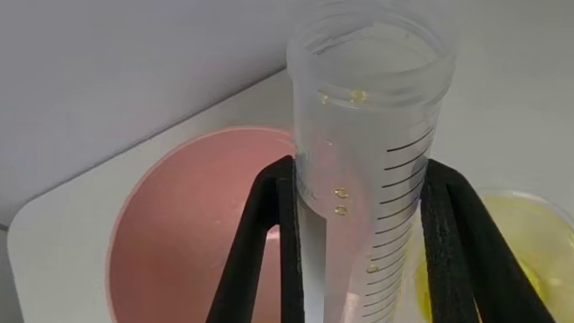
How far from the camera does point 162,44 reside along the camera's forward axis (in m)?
0.35

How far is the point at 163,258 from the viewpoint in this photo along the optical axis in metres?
0.35

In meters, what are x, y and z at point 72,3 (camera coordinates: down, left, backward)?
(-0.080, 0.108, -0.296)

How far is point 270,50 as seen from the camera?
0.40 m

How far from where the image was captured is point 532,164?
1.170ft

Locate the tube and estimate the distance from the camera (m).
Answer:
[369, 148], 0.108 m

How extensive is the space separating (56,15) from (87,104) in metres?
0.08

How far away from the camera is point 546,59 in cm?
38.0

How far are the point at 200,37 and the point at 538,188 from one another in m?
0.23

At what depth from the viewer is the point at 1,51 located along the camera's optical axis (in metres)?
0.30

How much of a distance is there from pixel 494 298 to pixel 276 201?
0.162ft

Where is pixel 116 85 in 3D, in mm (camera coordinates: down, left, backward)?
(-47, 106, -361)

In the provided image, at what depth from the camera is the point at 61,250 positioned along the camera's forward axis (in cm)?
41.3

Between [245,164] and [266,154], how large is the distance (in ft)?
0.06

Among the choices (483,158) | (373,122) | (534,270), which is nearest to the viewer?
(373,122)

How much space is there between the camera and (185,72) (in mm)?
381

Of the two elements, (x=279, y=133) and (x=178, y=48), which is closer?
(x=279, y=133)

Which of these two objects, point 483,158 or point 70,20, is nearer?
point 70,20
